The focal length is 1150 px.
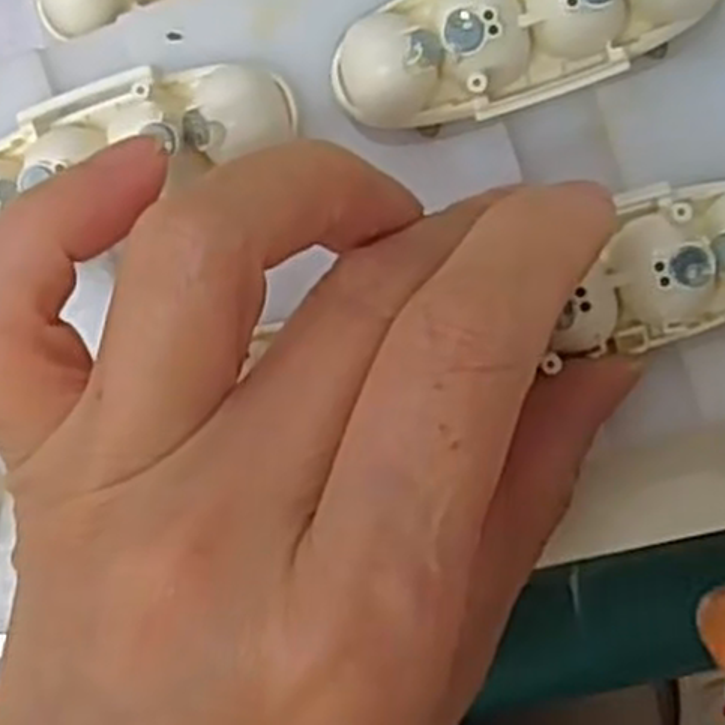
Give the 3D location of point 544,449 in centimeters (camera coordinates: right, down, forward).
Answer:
(2.7, 1.3, 17.8)

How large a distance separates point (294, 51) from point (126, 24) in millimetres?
31

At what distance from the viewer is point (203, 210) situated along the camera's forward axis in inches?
5.43

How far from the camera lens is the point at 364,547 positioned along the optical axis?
13.2 cm

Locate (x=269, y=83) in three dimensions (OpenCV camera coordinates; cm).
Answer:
(-1.6, -4.7, 19.1)

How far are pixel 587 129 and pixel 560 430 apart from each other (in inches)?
2.06

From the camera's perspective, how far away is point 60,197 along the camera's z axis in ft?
0.489

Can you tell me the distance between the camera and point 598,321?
189 mm

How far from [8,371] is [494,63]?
0.297ft

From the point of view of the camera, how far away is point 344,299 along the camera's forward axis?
14.9cm

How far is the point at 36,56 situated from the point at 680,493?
0.462 ft

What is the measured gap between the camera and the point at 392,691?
13.3 cm

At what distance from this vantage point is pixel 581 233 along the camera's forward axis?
0.153 meters

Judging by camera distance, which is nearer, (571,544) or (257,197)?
(257,197)

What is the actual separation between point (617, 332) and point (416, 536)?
7.5cm

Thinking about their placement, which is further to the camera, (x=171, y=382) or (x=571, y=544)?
(x=571, y=544)

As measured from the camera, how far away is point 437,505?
13.3cm

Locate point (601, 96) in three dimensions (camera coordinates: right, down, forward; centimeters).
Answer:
(4.0, -4.5, 19.3)

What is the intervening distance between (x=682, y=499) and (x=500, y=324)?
0.301 feet

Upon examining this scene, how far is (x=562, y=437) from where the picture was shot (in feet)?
0.589
